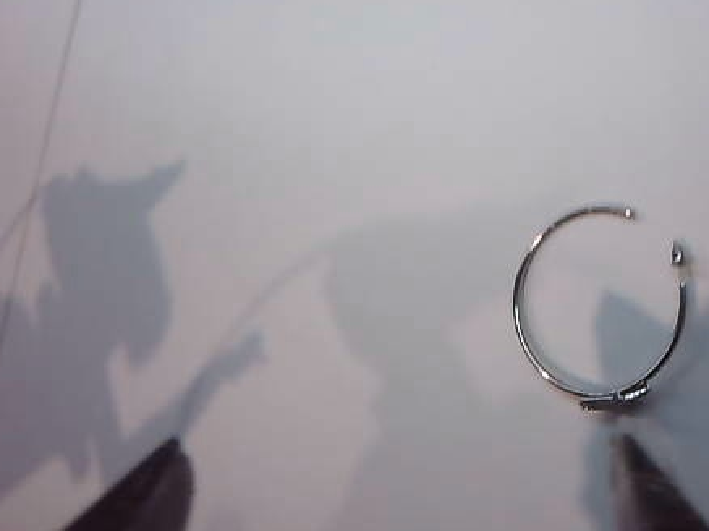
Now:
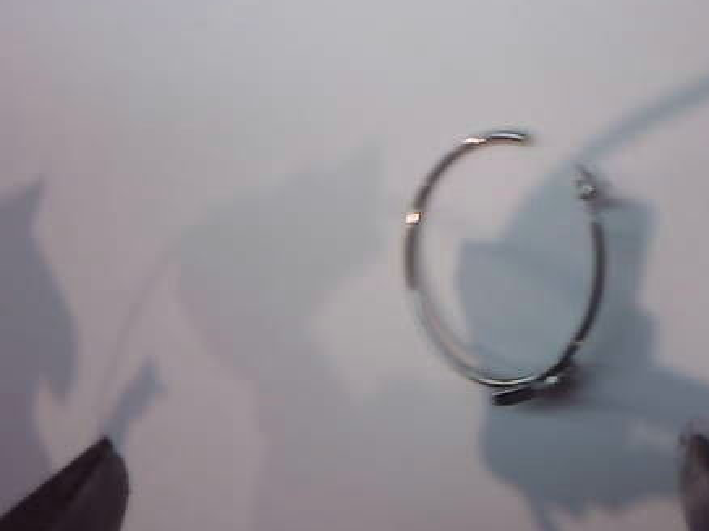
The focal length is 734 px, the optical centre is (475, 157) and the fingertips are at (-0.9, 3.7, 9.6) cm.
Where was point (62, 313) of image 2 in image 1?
[165, 286]
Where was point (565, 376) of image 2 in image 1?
[639, 396]
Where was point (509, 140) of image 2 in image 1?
[618, 212]
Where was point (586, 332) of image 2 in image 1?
[661, 366]
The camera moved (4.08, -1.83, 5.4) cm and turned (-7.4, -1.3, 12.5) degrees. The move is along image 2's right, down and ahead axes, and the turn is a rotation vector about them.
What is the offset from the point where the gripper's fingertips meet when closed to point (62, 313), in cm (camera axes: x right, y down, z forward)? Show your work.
In image 1: (165, 286)
Lens distortion: small
Without the rotation = (165, 286) rotated by (7.4, 1.3, -12.5) degrees = (214, 250)
Disparity in x = 214 - 62 = 152 px
Pixels from centre = 214 - 475 = -261 px
Depth = (focal length * move right - pixels from centre * move ahead) / disparity = (734 * 4.08 - (-261) * 5.4) / 152 = (2994.72 - (-1409.4)) / 152 = 4404.12 / 152 = 29.0 cm
Right of the camera ~ -16.2 cm
Down from the camera ~ 6.1 cm
Offset = (right, down, depth) - fingertips = (-16.2, 6.1, 29.0) - (-0.9, 3.7, 9.6) = (-15.3, 2.4, 19.4) cm
Is that point where the fingertips would close? no
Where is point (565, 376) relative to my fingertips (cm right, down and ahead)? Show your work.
In image 1: (639, 396)
Lens distortion: small
Without the rotation = (639, 396) rotated by (7.4, 1.3, -12.5) degrees = (688, 255)
Disparity in x = 688 - 565 = 123 px
Pixels from centre = 688 - 475 = 213 px
Depth = (focal length * move right - pixels from centre * move ahead) / disparity = (734 * 4.08 - 213 * 5.4) / 123 = (2994.72 - 1150.2) / 123 = 1844.52 / 123 = 15.0 cm
Right of the camera = (x - centre x) * depth / focal length = (565 - 475) * 15.0 / 734 = 1.8 cm
Down from the camera = (y - centre y) * depth / focal length = (376 - 157) * 15.0 / 734 = 4.5 cm
Offset = (right, down, depth) - fingertips = (1.8, 4.5, 15.0) - (-0.9, 3.7, 9.6) = (2.7, 0.8, 5.4) cm
Is that point where the fingertips would close? no
